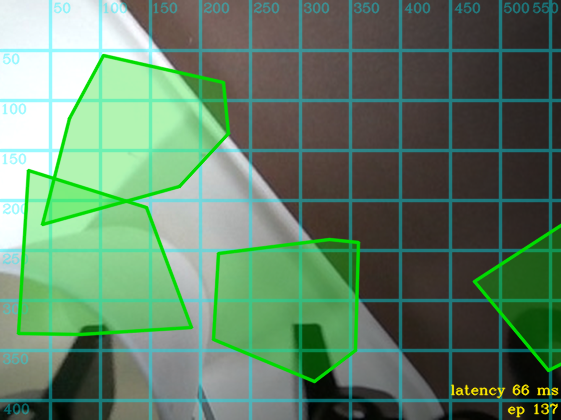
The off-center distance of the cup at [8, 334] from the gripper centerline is 0.06 m to the left.
